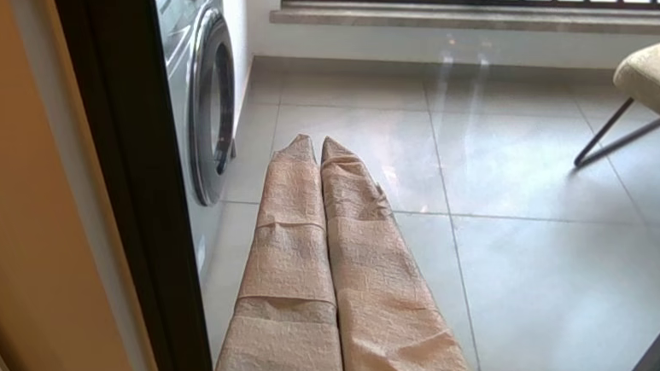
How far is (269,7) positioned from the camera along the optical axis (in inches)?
83.24

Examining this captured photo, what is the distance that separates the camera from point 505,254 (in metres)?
1.665

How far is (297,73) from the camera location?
2.224 metres

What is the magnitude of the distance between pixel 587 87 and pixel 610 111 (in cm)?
14.2

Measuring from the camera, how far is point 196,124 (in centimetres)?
115.3

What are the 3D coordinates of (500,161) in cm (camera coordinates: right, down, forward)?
(56.6, -7.4, 194.1)

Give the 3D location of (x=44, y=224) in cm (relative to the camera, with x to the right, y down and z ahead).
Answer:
(-39.2, 5.5, 72.0)

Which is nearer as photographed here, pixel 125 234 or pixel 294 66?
pixel 125 234

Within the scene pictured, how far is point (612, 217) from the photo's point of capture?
1795mm

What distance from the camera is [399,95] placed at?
7.076 feet

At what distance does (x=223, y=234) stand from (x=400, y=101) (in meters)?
0.893

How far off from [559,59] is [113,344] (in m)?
1.959

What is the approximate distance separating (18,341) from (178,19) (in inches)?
26.14

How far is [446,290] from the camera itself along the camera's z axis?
1550 mm

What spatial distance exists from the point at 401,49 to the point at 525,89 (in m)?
0.492

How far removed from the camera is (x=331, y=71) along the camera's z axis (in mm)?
2243

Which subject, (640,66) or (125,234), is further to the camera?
(640,66)

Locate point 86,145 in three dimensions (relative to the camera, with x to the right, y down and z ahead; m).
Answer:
(-0.330, -0.053, 0.720)

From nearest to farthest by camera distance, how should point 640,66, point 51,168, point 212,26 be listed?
1. point 51,168
2. point 212,26
3. point 640,66

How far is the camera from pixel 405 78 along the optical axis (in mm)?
2232

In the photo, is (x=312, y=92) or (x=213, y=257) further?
(x=312, y=92)

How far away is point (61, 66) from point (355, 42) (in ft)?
5.502

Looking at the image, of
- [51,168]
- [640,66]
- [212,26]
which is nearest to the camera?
[51,168]
